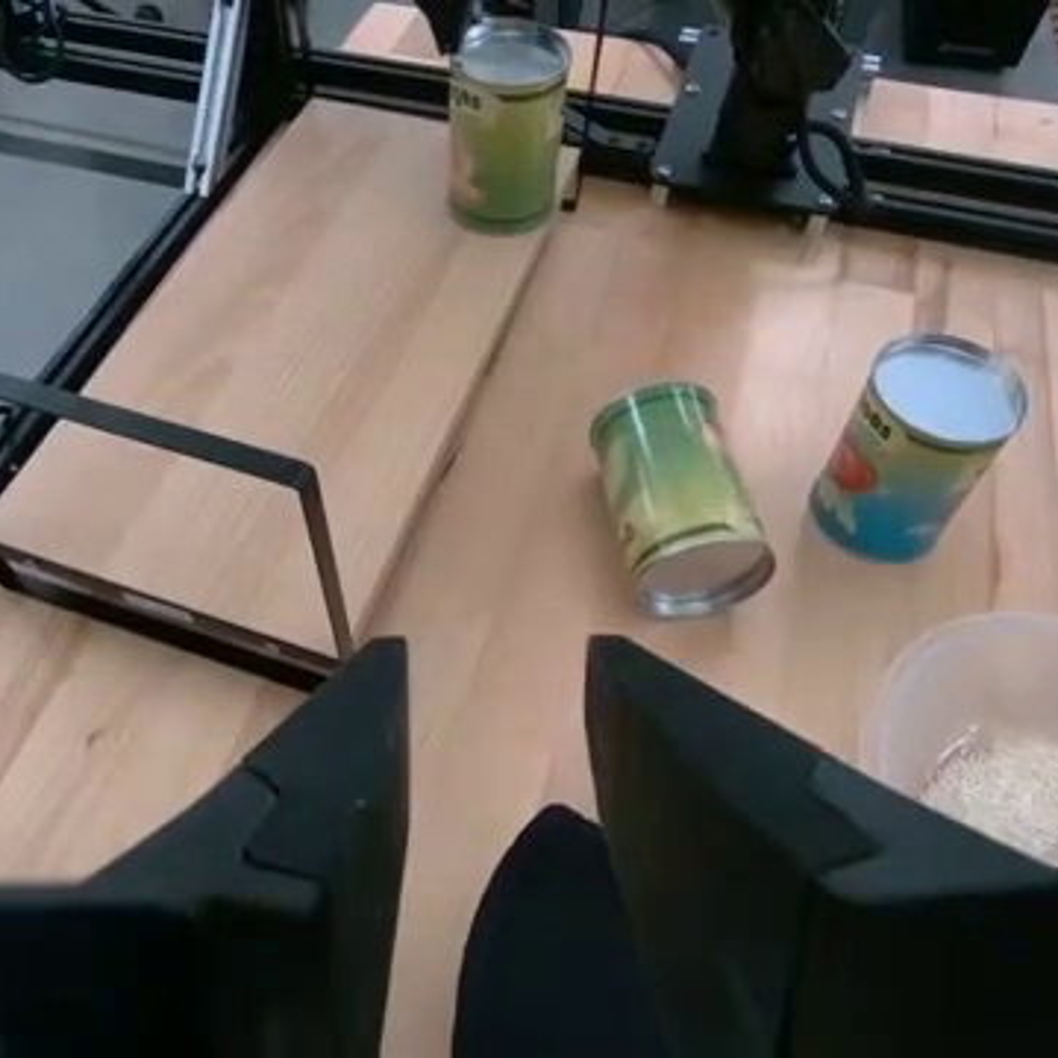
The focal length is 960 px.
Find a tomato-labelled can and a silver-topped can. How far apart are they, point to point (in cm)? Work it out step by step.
Tomato-labelled can: at (933, 424), depth ≈ 41.6 cm
Silver-topped can: at (515, 54), depth ≈ 51.3 cm
Difference across the image ≈ 27.3 cm
Depth difference = 51.3 - 41.6 = 9.7 cm
Distance = √(difference across the image² + depth difference²) = √(27.3² + 9.7²) = 29.0 cm
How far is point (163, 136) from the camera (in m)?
2.102
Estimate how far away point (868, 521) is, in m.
0.473
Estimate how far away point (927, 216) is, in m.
0.627
